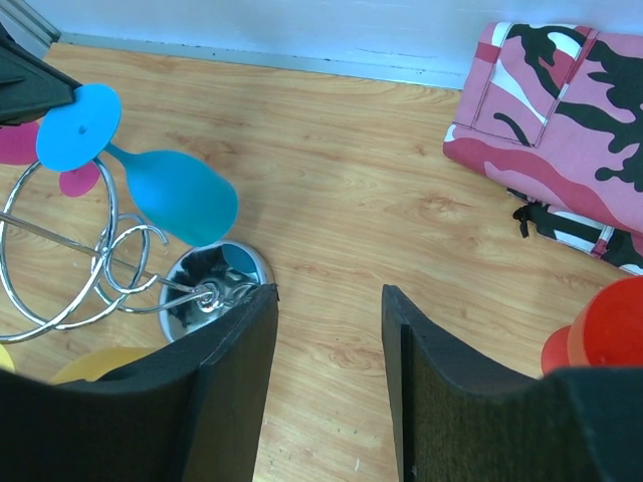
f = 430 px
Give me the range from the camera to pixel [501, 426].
4.3 centimetres
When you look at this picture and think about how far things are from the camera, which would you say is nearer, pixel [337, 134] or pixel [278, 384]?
Pixel [278, 384]
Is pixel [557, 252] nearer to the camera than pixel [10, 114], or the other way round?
Pixel [10, 114]
